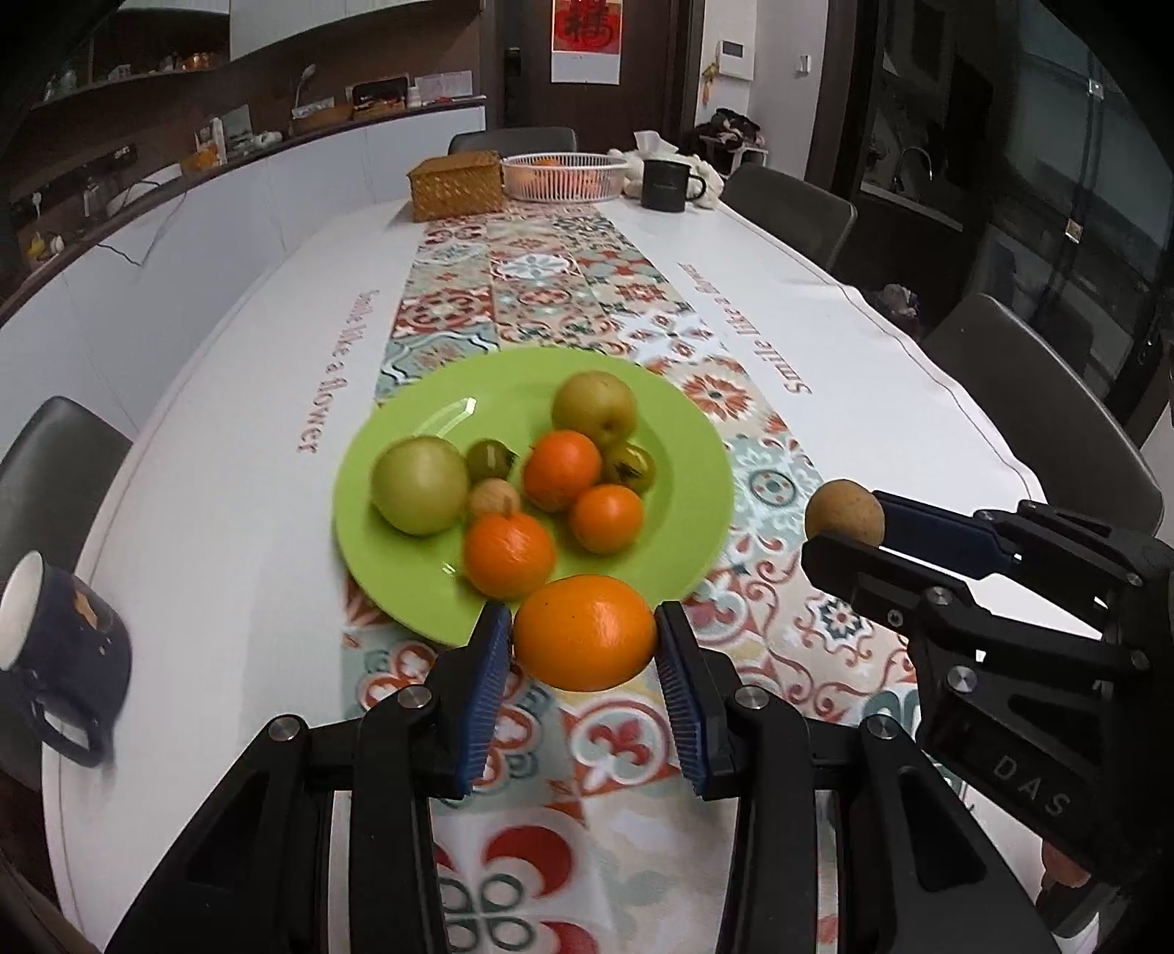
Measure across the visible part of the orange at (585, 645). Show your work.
True size ≈ 3.1 cm
Edge pixels: (585, 574), (585, 691)
Size in pixels = 691 - 574 = 117 px
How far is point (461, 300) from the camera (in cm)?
41.0
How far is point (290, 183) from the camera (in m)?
1.163
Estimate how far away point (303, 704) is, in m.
0.165
